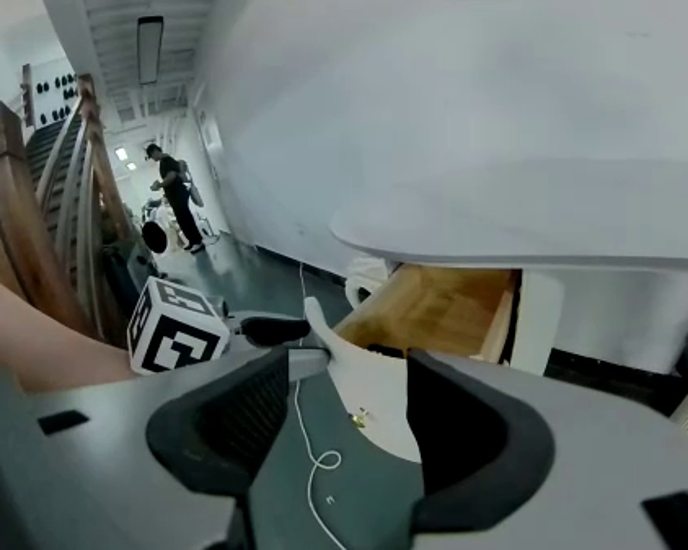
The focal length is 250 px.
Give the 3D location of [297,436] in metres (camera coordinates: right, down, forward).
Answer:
(-0.166, 0.597, 0.846)

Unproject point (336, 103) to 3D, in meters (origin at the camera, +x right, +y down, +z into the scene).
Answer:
(-0.034, -0.789, 0.964)

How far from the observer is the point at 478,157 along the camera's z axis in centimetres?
66.8

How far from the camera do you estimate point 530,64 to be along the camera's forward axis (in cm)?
41.0

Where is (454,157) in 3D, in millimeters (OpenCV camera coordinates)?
(380, -388, 730)

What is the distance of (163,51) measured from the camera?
1612 millimetres

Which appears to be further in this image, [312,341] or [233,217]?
[233,217]

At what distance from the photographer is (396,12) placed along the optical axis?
54.8 centimetres

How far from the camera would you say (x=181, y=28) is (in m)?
1.382

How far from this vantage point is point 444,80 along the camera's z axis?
0.602m

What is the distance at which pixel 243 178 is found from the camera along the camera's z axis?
217.0 centimetres

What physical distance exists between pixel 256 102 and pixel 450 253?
5.971 feet

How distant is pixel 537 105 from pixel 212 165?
134.93 inches

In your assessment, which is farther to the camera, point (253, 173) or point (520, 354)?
point (253, 173)

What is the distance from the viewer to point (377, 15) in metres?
0.597

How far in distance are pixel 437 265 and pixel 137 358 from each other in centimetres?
31.3

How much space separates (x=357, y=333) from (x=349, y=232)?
17.3 cm

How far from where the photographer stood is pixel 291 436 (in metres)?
0.849

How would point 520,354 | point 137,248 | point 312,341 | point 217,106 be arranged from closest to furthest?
1. point 312,341
2. point 520,354
3. point 137,248
4. point 217,106

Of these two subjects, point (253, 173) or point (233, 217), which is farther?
point (233, 217)

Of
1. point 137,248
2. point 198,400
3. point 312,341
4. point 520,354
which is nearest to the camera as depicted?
point 198,400

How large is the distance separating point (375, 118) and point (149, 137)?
4.981 metres

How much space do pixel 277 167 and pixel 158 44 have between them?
1613 mm
